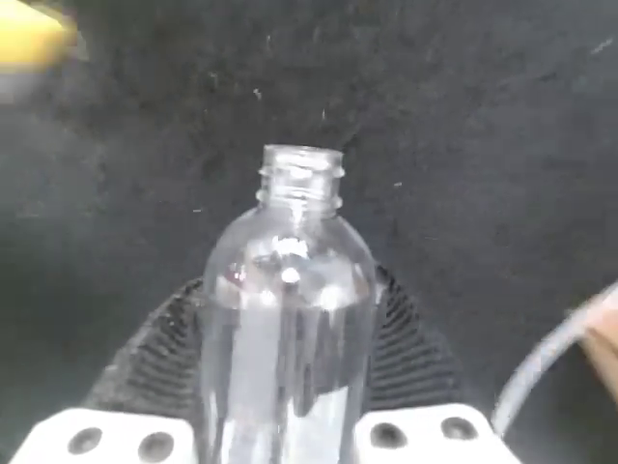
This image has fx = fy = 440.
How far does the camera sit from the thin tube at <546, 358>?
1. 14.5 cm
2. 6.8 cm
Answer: 1
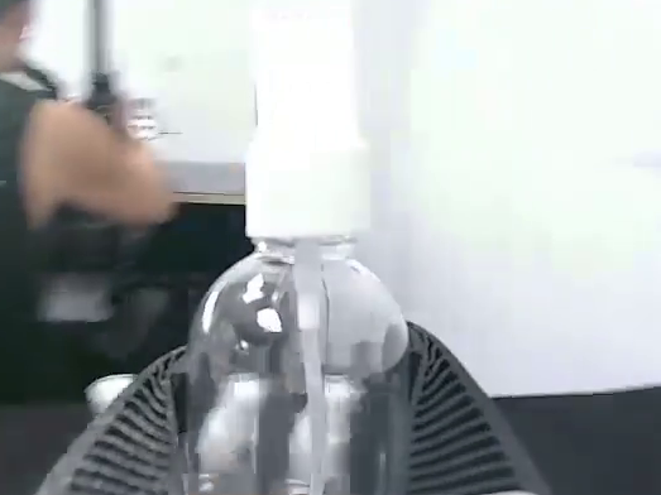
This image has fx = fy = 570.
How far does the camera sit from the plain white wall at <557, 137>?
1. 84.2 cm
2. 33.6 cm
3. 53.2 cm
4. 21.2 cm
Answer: 1
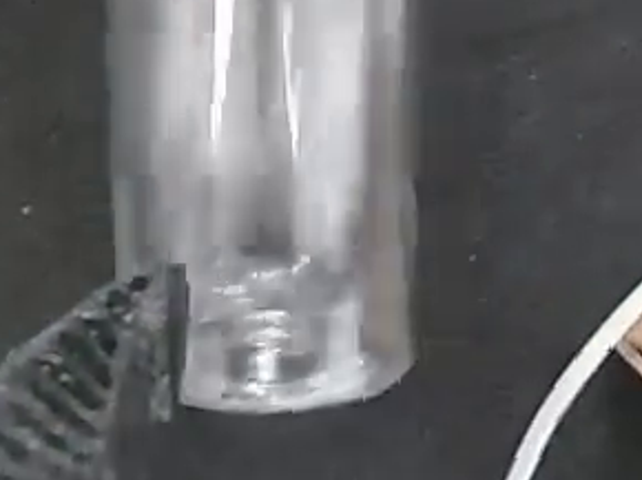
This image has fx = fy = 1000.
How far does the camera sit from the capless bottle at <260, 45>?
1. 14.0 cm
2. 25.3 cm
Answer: 1
